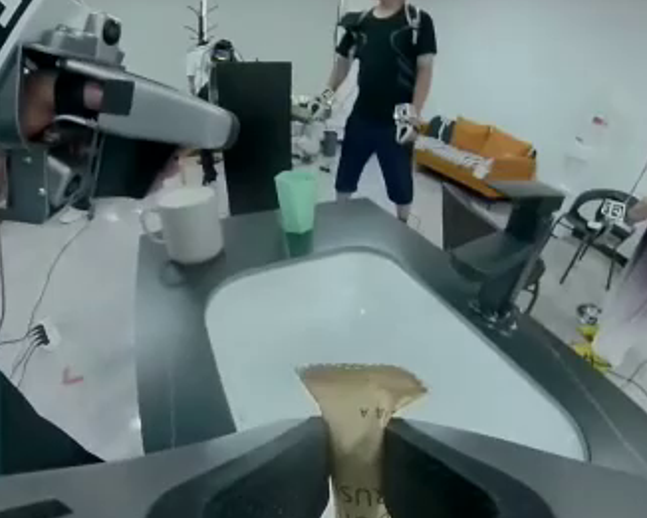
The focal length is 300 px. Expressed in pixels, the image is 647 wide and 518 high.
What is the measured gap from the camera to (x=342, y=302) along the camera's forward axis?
424 mm

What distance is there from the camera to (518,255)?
0.277m

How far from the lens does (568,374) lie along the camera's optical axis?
0.935 feet

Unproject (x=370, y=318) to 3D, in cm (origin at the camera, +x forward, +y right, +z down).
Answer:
(40.2, 6.3, 8.2)

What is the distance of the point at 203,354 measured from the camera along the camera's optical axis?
0.314m

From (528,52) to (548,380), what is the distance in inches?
139.43

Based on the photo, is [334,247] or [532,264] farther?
[334,247]

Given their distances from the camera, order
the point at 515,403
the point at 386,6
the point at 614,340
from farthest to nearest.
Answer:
the point at 386,6, the point at 614,340, the point at 515,403

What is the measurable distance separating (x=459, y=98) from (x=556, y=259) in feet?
7.749

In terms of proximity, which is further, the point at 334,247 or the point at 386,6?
the point at 386,6

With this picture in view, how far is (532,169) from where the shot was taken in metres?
2.618

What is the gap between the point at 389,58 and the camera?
1.391 meters

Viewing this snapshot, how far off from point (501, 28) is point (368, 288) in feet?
12.327

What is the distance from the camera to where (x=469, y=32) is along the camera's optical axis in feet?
9.310

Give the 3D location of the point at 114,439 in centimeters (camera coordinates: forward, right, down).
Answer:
(91.1, -79.3, 65.0)

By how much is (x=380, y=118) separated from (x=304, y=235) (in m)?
1.365

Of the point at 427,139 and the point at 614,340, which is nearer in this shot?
the point at 614,340

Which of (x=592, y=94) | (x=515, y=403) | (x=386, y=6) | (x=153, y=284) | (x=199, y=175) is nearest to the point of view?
(x=515, y=403)

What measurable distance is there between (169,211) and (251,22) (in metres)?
3.972

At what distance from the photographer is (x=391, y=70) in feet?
4.668

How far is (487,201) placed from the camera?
2.785 metres

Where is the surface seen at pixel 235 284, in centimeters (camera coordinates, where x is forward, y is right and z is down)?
(42.3, -12.5, 3.6)

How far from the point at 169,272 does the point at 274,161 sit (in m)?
1.265
